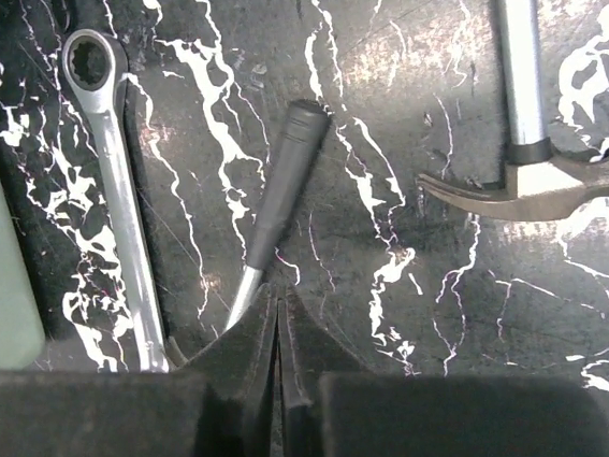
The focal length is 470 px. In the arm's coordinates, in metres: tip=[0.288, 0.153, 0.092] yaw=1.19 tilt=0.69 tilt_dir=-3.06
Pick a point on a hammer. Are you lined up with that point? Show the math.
Hammer: at (544, 180)
Where the gripper would land, going straight down: (324, 227)
Error right in the image ~ 0.089 m
Error up in the image ~ 0.029 m
Image right, in the arm's axes = (cos(yaw), sin(yaw)) = (cos(1.19), sin(1.19)) = (0.372, 0.928)
Image up, in the arm's axes = (-sin(yaw), cos(yaw)) = (-0.928, 0.372)
Move = error right * image right + error up * image up = 0.089 * (0.372, 0.928) + 0.029 * (-0.928, 0.372) = (0.006, 0.093) m
Target = tip + move = (0.288, 0.153) + (0.006, 0.093) = (0.294, 0.246) m
Length of the move = sqrt(0.006**2 + 0.093**2) = 0.093 m
Lined up (within 0.02 m)? 0.093 >= 0.02, so no
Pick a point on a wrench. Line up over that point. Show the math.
Wrench: at (119, 201)
Where the gripper would land, going straight down: (324, 227)
Error right in the image ~ -0.108 m
Error up in the image ~ 0.007 m
Image right, in the arm's axes = (cos(yaw), sin(yaw)) = (cos(1.19), sin(1.19)) = (0.372, 0.928)
Image up, in the arm's axes = (-sin(yaw), cos(yaw)) = (-0.928, 0.372)
Move = error right * image right + error up * image up = -0.108 * (0.372, 0.928) + 0.007 * (-0.928, 0.372) = (-0.047, -0.098) m
Target = tip + move = (0.288, 0.153) + (-0.047, -0.098) = (0.241, 0.055) m
Length of the move = sqrt((-0.047)**2 + (-0.098)**2) = 0.109 m
Already lined up (within 0.02 m)? 0.109 >= 0.02, so no
